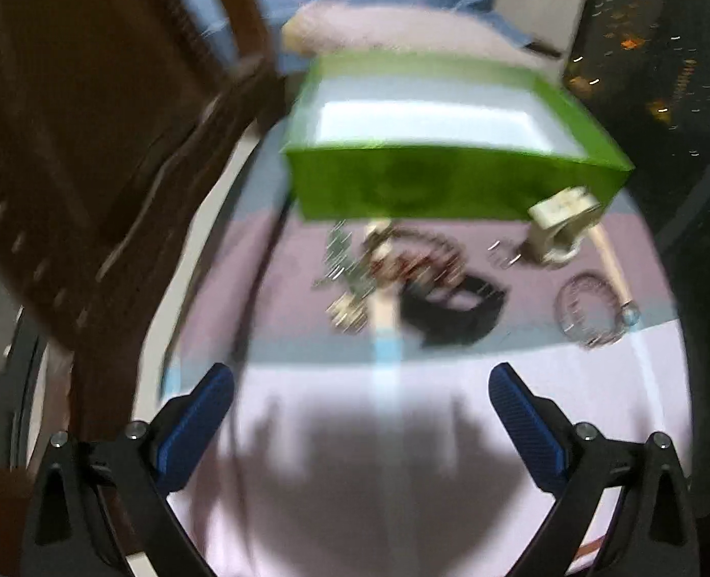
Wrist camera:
From the camera, how far is point x=372, y=286?
1) 3.8 inches
2) 8.1 inches
2) 8.1 inches

From the camera, how far is point x=237, y=498?
1) 25.0 inches
2) 5.3 inches
3) 11.5 inches
2) 5.3 inches

From the camera, how far is point x=569, y=285?
1) 12.6 inches
2) 7.9 inches
3) 5.0 inches
2) 7.9 inches

From the camera, how far is point x=293, y=527?
1) 21.0 inches
2) 10.4 inches
3) 42.5 inches
4) 5.1 inches
4) 5.1 inches

